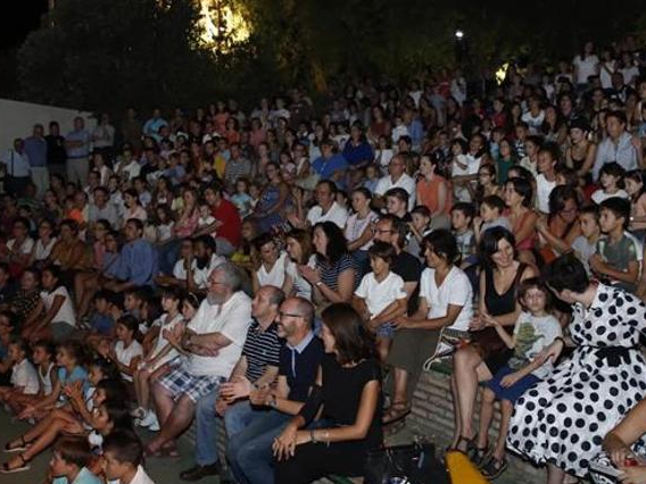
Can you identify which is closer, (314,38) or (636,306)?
(636,306)

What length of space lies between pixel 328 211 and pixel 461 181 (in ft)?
5.93

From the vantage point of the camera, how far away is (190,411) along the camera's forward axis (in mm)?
7538

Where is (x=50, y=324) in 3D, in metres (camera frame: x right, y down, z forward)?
(-3.11, 0.94, 10.28)

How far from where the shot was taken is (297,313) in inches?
234

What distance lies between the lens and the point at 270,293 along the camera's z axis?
6779 millimetres

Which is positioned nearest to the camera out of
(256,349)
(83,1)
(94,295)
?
(256,349)

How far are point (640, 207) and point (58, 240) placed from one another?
798 cm

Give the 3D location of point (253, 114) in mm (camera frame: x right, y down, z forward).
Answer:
(-1424, -2606, 18342)

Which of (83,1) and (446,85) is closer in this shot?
(446,85)

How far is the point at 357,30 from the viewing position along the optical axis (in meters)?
26.4

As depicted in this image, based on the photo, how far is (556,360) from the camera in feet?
19.3

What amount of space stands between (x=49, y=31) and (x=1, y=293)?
41.6 feet

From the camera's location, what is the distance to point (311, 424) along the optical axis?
18.7 ft

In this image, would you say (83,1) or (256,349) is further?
(83,1)

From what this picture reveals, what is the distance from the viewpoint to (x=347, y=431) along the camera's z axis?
5.33m

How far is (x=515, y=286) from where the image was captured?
6.57 metres

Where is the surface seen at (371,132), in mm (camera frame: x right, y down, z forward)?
(770, -1749, 14387)

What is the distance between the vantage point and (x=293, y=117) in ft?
58.8

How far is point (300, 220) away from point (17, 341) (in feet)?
11.4

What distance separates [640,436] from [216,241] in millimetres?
7042

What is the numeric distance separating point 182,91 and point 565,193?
15.3 metres

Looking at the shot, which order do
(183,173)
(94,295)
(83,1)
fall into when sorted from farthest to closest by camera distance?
(83,1) → (183,173) → (94,295)
